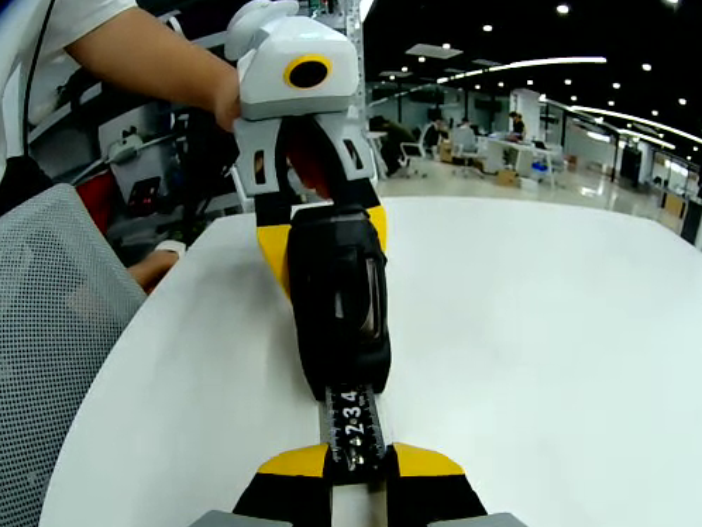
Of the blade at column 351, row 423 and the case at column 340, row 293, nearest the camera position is the blade.
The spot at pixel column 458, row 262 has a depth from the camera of 29.8cm.
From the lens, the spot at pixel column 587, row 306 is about 21.2cm away.
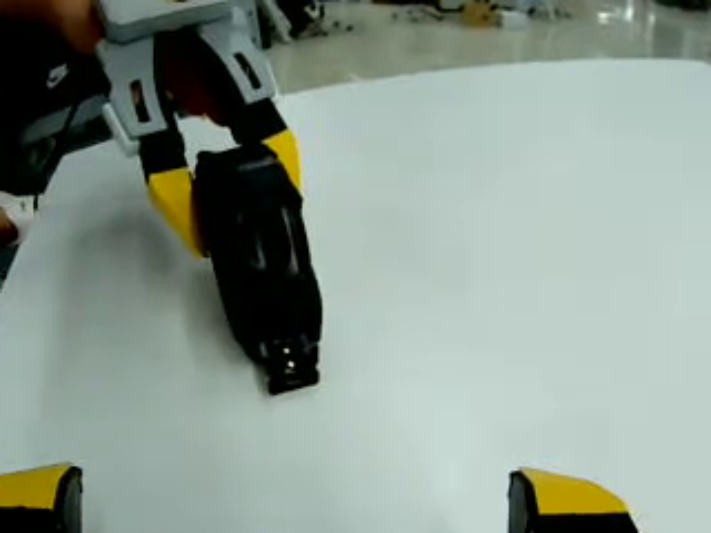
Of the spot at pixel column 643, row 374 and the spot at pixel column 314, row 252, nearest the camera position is the spot at pixel column 643, row 374.
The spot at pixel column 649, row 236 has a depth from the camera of 28.1cm.
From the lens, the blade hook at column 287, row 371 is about 21.4cm away.
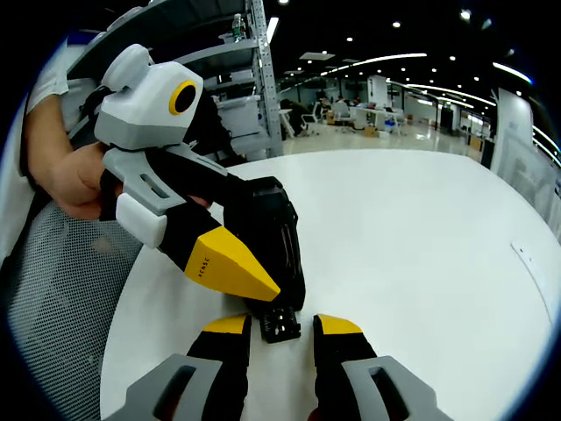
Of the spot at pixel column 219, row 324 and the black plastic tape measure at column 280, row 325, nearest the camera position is the spot at pixel column 219, row 324.
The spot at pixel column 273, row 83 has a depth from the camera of 71.0cm.
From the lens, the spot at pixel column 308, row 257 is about 18.9cm away.
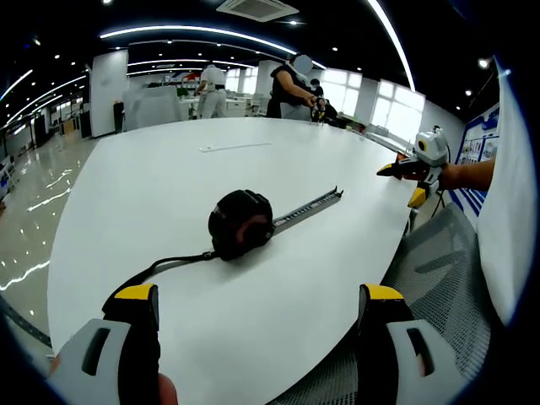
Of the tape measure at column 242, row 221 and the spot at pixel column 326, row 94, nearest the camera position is the tape measure at column 242, row 221.
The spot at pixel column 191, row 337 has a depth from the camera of 13.7cm.
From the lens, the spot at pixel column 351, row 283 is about 22.4cm away.
